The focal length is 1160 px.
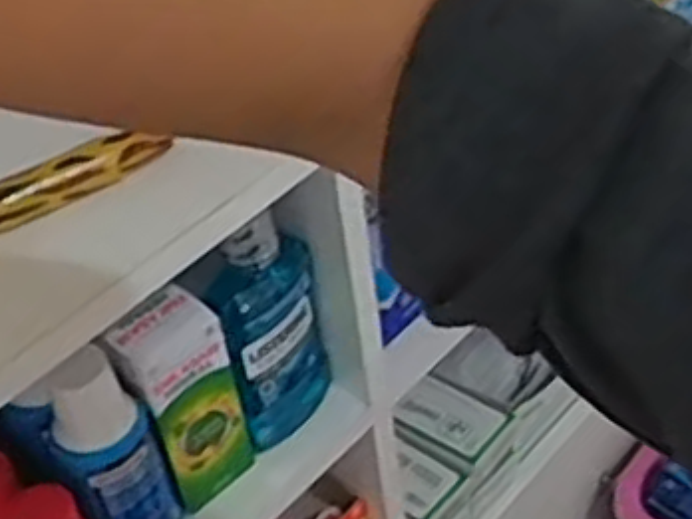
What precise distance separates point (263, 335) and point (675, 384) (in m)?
0.447

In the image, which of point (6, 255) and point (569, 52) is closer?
point (569, 52)

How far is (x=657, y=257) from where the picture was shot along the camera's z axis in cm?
22.6

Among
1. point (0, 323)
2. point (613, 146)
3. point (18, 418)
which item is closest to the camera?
point (613, 146)

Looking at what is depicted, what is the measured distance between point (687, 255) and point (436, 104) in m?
0.058

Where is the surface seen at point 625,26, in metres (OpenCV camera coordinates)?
(0.058, -0.048, 0.240)

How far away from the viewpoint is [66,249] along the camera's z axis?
544 millimetres

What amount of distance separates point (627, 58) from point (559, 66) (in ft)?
0.048

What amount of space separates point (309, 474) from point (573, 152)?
1.640 ft

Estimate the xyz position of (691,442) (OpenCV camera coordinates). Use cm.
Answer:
(7.4, 3.9, 24.4)

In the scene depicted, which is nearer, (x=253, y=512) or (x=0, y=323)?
(x=0, y=323)

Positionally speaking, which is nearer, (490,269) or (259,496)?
(490,269)

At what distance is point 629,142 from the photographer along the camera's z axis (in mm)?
229

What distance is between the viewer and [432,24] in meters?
0.236

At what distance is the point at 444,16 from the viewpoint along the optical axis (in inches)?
9.30

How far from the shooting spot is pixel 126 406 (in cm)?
61.8

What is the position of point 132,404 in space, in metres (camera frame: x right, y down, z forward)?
(-0.113, 0.077, 0.619)

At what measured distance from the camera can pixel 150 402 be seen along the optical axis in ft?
2.069

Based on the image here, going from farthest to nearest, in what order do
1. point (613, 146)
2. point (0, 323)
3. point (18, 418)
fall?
1. point (18, 418)
2. point (0, 323)
3. point (613, 146)

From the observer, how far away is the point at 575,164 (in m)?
0.230

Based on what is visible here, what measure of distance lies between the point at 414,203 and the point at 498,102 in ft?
0.096

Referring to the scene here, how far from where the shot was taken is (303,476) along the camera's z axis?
70.2cm

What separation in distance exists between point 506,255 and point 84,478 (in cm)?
43.0
